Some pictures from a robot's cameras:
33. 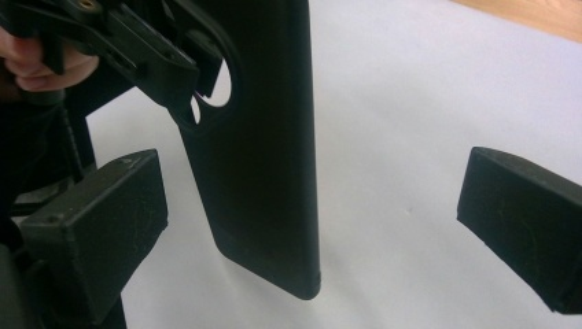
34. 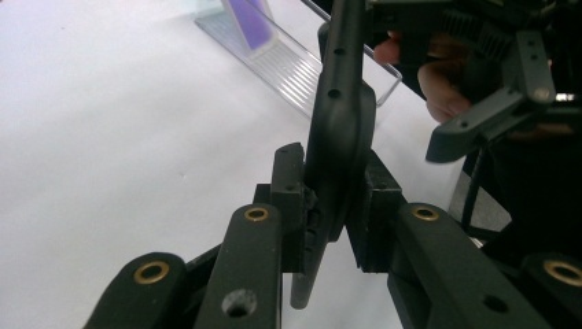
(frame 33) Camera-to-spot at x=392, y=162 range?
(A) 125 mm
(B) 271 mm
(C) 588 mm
(B)
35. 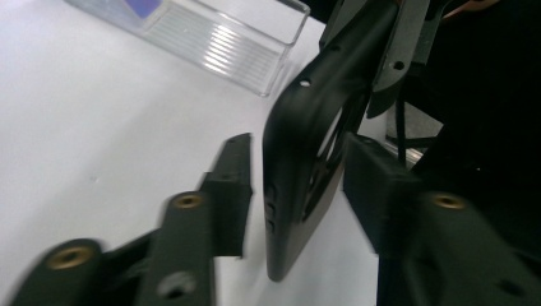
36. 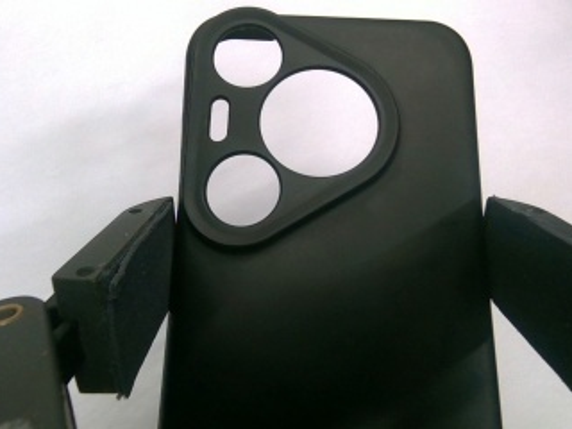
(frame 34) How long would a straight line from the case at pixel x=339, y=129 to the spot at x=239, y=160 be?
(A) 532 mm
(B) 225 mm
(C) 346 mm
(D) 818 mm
(B)
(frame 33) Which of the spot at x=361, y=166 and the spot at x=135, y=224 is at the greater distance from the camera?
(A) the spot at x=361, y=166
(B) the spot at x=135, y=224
(A)
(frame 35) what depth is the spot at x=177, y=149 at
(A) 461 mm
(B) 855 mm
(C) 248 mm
(C)
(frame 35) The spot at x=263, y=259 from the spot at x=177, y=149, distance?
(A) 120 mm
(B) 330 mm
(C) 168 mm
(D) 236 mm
(A)
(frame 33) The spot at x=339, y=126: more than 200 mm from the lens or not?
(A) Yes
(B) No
(A)
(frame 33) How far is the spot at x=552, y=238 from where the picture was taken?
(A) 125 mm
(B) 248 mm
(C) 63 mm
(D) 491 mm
(C)
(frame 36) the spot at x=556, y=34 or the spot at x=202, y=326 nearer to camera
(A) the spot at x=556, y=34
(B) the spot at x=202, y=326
(B)
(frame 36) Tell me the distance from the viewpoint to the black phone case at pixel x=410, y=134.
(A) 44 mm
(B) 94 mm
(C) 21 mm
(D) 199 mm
(B)
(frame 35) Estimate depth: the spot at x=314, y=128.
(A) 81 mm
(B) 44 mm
(A)
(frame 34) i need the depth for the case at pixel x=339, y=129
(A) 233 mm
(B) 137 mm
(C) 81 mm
(C)
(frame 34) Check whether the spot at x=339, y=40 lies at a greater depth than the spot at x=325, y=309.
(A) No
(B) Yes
(A)
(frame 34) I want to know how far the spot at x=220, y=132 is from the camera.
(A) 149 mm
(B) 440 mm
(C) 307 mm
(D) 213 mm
(C)
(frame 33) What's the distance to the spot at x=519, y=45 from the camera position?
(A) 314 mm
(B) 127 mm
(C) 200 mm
(A)
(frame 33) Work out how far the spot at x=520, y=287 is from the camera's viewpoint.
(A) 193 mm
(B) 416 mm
(A)
